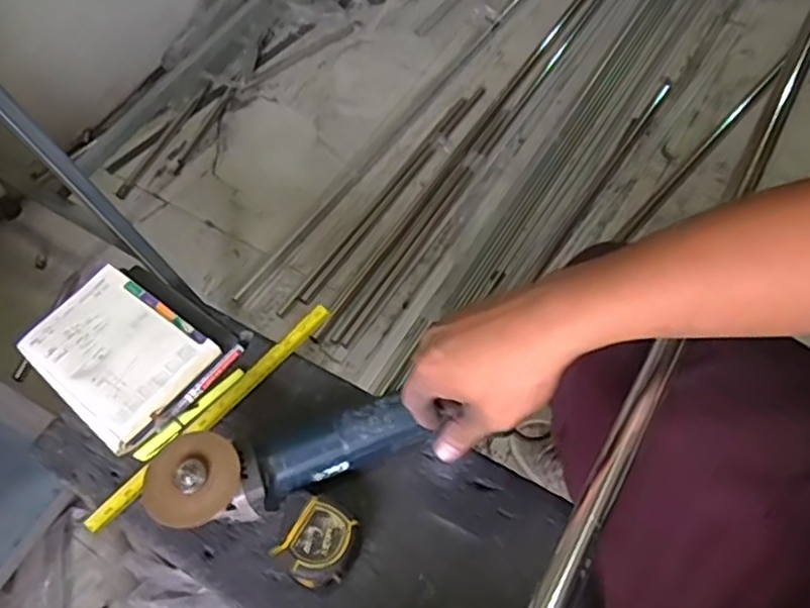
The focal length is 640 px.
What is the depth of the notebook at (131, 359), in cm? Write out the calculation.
Edge pixels: (50, 312), (157, 427)
True size across the view ≈ 18.1 cm
Size in the image = √((157 - 50)² + (427 - 312)²) = 157 px
Depth = focal length · true size / size in the image = 640 · 18.1 / 157 = 73.8 cm
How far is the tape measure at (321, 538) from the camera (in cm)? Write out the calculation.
Edge pixels: (336, 502), (296, 584)
True size across the view ≈ 8.7 cm
Size in the image = √((336 - 296)² + (584 - 502)²) = 91 px
Depth = focal length · true size / size in the image = 640 · 8.7 / 91 = 61.2 cm
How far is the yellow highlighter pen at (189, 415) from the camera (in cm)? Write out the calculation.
Edge pixels: (137, 459), (243, 373)
True size across the view ≈ 15.1 cm
Size in the image = √((243 - 137)² + (459 - 373)²) = 136 px
Depth = focal length · true size / size in the image = 640 · 15.1 / 136 = 71.1 cm
